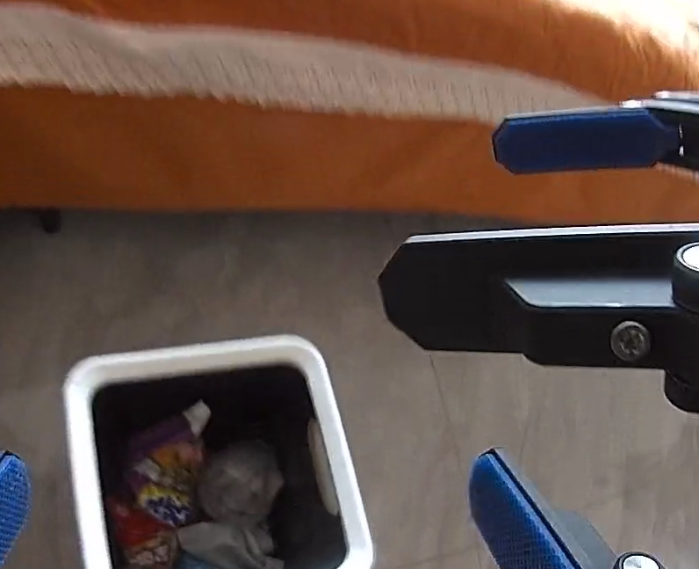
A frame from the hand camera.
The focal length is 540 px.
Determine whether pixel column 356, row 431 or pixel column 154, row 145 is closer to the camera.
=> pixel column 154, row 145
Where along the depth axis is pixel column 561, row 349, counting from the camera? [inches]
=> 2.7
distance from camera to pixel column 395, row 542? [inches]
=> 26.6
Between pixel column 655, row 38 and pixel column 162, row 286, what's the distance? [inches]
=> 32.7
I'd like to know the distance between pixel column 440, row 31 and pixel column 395, row 542. [inches]
=> 24.7
